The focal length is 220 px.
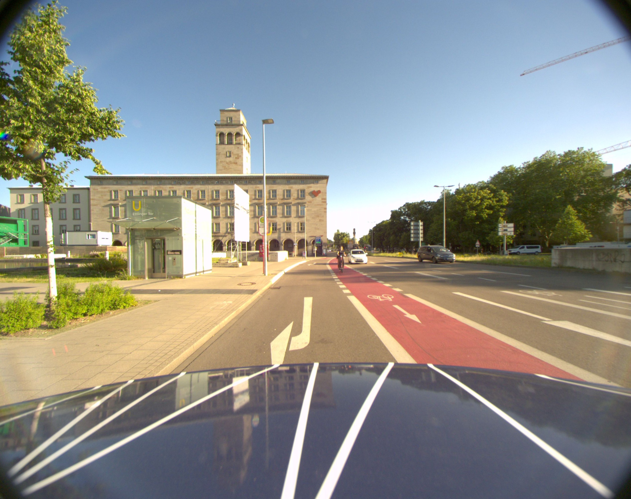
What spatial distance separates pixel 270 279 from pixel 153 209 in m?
6.89

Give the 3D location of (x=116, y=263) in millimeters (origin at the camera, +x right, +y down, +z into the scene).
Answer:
(-12668, 757, 14009)

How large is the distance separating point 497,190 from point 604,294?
60.1m

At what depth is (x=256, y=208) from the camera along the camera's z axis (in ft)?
183

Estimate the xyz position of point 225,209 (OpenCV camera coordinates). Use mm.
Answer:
(-22968, -10535, 55592)

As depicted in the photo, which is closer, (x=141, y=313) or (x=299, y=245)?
(x=141, y=313)

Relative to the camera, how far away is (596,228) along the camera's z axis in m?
47.8

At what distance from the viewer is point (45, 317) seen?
4.86 metres

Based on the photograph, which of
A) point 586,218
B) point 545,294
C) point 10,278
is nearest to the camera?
point 545,294

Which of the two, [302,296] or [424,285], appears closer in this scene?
[302,296]

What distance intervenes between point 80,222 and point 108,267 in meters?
67.3

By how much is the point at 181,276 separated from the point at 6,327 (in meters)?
7.62

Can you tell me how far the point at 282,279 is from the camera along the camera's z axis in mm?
13030

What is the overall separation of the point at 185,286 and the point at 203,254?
14.4 feet

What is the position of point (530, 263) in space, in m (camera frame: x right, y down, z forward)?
(14.23, 0.79, 14.78)

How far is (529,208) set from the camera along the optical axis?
5305 centimetres

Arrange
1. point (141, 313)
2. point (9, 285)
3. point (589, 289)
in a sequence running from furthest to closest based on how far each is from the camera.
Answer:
point (9, 285) > point (589, 289) > point (141, 313)

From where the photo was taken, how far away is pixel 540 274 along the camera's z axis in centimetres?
1143

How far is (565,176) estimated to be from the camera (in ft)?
205

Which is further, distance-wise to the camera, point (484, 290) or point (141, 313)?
point (484, 290)

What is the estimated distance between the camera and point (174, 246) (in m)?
11.3

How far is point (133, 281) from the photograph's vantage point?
11.2 m

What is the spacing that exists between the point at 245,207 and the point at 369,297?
16.8 metres
